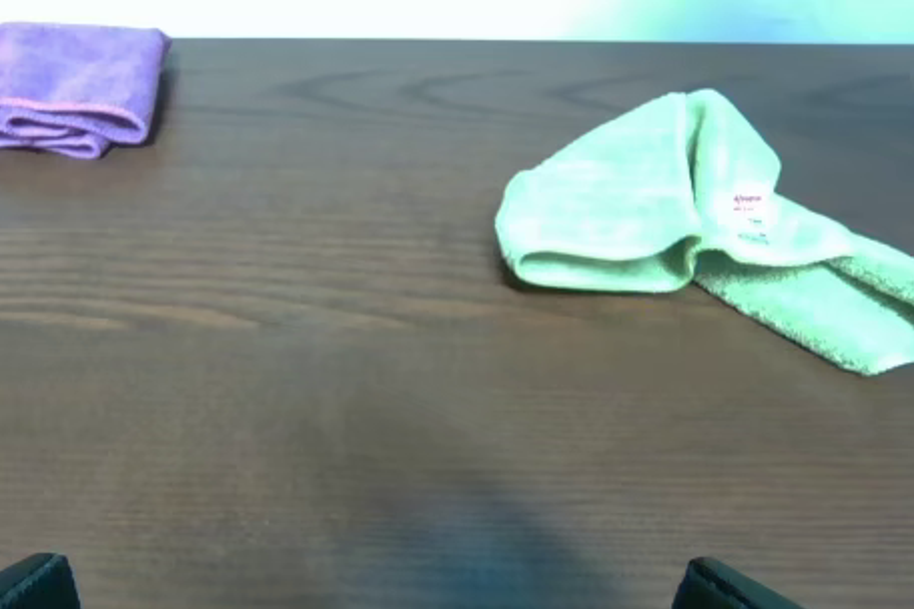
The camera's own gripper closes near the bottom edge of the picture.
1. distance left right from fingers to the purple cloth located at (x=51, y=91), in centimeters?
20.0 cm left.
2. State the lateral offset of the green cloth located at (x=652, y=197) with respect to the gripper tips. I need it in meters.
0.133 m right.
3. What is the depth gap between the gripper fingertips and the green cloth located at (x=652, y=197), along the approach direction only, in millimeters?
239 mm.
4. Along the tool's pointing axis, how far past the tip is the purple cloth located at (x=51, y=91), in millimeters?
365 mm.
